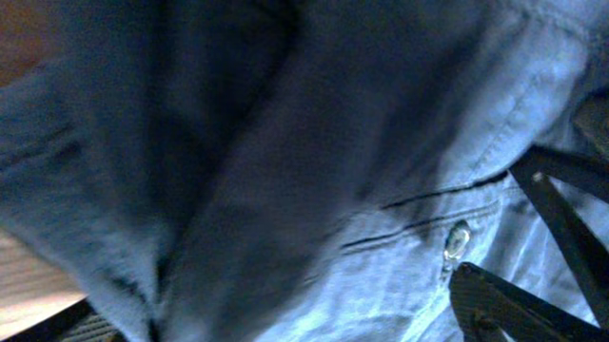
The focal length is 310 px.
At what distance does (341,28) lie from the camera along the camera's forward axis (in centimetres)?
8.1

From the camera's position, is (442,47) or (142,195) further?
(442,47)

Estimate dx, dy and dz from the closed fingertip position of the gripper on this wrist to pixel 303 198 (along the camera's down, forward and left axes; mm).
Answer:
(-26, 0, 0)

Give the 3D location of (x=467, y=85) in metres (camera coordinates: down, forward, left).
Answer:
(-0.031, 0.109, -0.057)

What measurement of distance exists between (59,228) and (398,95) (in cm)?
10.0

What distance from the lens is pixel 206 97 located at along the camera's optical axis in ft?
0.251

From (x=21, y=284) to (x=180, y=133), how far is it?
0.183ft

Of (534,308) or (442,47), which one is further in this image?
(442,47)

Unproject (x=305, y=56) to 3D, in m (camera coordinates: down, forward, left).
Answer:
(-0.030, 0.081, 0.000)

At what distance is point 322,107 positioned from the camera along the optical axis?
3.47 inches

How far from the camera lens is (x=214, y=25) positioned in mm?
70

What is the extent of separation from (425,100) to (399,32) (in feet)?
0.087

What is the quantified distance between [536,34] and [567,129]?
61mm

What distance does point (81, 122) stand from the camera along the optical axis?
0.219 ft

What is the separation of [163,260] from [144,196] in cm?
2.0

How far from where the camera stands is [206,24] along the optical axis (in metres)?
0.070

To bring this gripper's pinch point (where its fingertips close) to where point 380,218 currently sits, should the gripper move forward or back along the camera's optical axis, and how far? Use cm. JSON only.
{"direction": "forward", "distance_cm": 2.0}

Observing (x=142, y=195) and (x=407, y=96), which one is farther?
(x=407, y=96)

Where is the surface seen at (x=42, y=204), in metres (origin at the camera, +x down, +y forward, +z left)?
(0.008, 0.070, 0.061)

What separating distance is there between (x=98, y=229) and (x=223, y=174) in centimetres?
3.3

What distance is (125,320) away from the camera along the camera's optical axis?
0.261 feet

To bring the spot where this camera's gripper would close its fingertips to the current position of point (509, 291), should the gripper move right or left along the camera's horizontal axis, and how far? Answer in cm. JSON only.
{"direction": "right", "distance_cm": 5.0}

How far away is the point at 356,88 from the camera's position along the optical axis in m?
0.090

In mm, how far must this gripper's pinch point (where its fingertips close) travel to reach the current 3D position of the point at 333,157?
39

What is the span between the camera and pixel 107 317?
0.236ft
